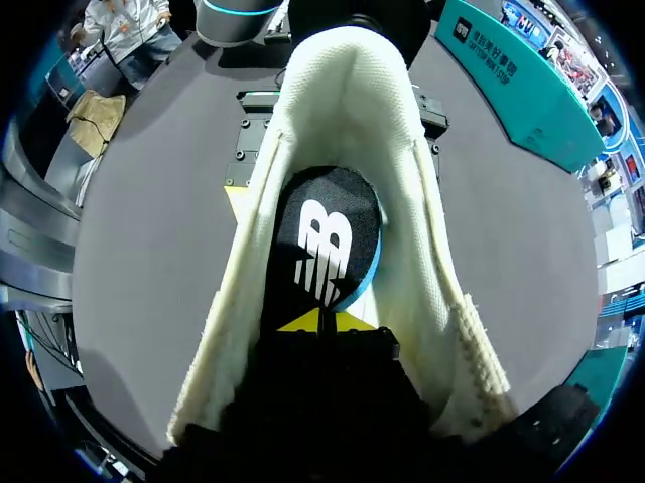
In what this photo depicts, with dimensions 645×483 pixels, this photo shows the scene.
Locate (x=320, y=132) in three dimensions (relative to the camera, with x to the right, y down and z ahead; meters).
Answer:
(-0.002, -0.040, 0.079)

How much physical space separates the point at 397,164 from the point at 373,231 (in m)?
0.042

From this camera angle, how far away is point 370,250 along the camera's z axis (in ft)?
0.345

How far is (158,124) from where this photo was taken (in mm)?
184

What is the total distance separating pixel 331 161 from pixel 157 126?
0.254 meters

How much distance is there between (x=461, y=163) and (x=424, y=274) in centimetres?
17.9

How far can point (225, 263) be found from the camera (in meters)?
0.144

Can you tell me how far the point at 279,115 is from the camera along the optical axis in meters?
0.061

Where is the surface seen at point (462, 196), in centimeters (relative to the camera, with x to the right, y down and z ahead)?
(12.7, -3.3, 17.0)

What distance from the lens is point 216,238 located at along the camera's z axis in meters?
0.149

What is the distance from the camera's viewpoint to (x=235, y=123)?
182mm

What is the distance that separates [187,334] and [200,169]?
0.143m

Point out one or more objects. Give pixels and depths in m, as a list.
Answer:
- white collar (348,91): 0.057 m
- black insole (325,236): 0.105 m

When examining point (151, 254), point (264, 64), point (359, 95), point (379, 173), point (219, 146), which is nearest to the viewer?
point (359, 95)

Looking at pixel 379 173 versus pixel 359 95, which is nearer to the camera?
pixel 359 95

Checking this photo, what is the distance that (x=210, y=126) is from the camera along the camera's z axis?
0.181 meters

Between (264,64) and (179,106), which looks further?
(264,64)

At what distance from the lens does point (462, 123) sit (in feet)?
0.660
